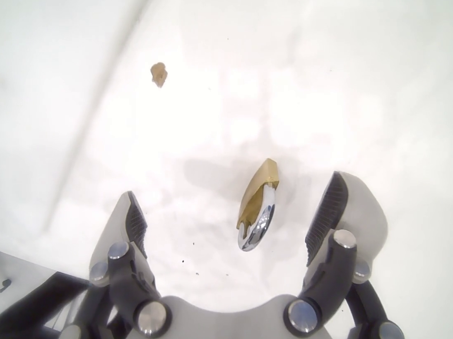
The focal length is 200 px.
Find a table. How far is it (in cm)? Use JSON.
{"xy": [346, 75], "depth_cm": 11.5}
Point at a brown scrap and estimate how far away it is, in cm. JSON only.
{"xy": [159, 74], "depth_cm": 12.8}
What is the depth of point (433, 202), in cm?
14.0
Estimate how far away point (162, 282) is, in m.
0.22
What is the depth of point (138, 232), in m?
0.10
